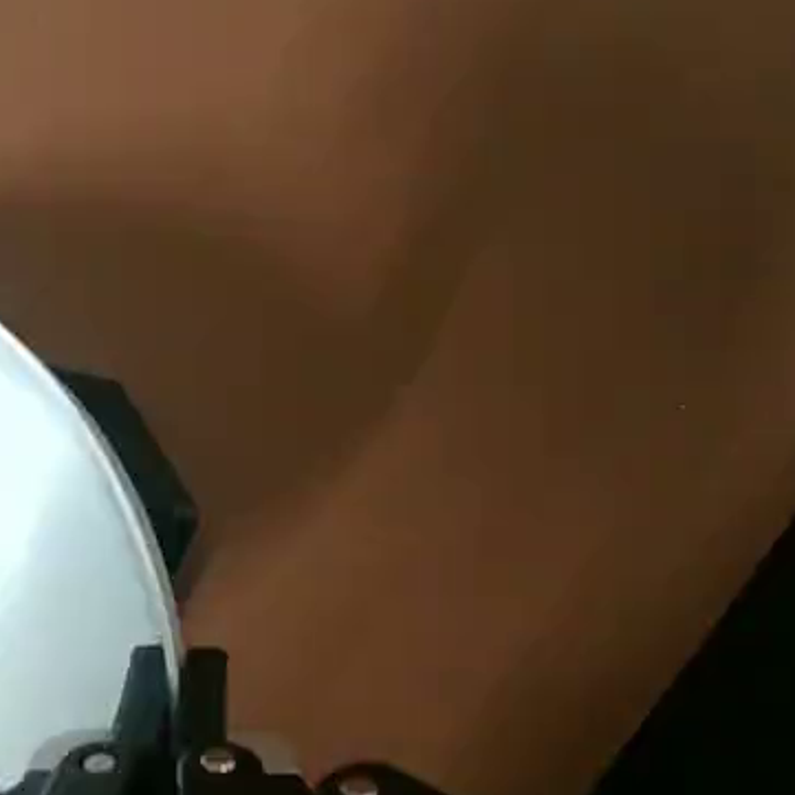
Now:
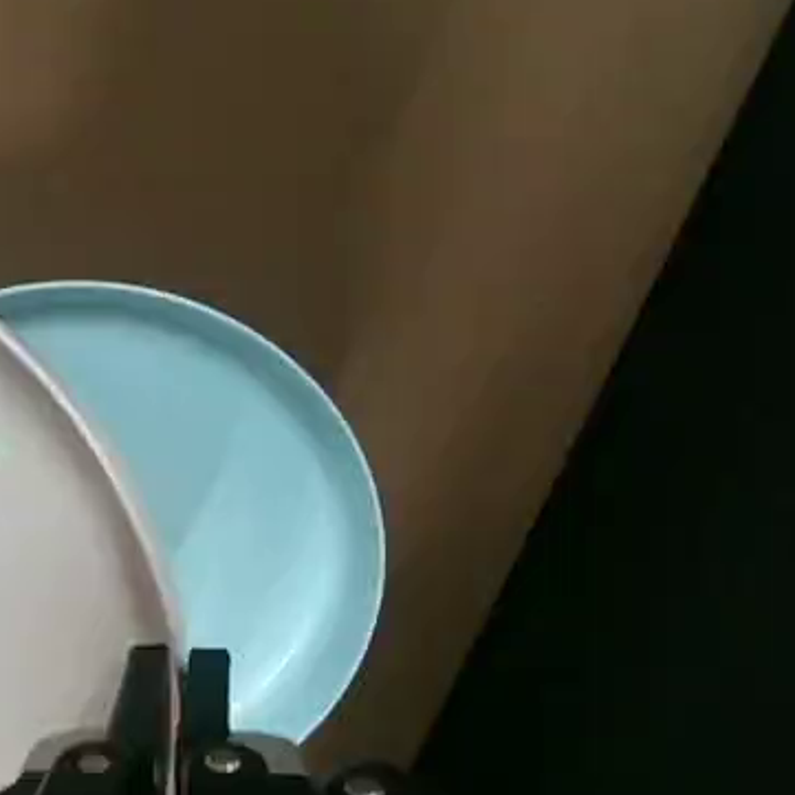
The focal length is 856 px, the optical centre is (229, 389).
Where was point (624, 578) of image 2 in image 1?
[776, 783]
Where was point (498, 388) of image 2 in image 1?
[614, 507]
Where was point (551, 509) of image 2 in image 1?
[692, 669]
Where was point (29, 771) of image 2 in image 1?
on the gripper
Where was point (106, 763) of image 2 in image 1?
on the gripper
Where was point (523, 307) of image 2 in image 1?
[655, 409]
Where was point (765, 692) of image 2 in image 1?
out of view
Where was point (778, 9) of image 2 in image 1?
out of view
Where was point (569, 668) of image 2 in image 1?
out of view
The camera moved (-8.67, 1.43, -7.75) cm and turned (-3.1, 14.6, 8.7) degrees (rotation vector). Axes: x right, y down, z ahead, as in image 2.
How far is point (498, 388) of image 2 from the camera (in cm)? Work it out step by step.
Match in image 1: (614, 507)
Lens distortion: small
Corrected for the turn = (614, 507) rotated by (3.1, -14.6, -8.7) degrees = (382, 414)
Disparity in x = 382 - 498 = -116 px
Pixels from centre = 382 - 229 = 153 px
Depth = (focal length * move right - pixels from centre * move ahead) / disparity = (856 * (-8.67) - 153 * (-7.75)) / (-116) = (-7421.52 - (-1185.75)) / (-116) = -6235.77 / (-116) = 53.8 cm
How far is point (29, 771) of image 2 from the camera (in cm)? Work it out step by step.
Match in image 1: it moves with the camera, so can't triangulate
Depth ≈ 10.8 cm
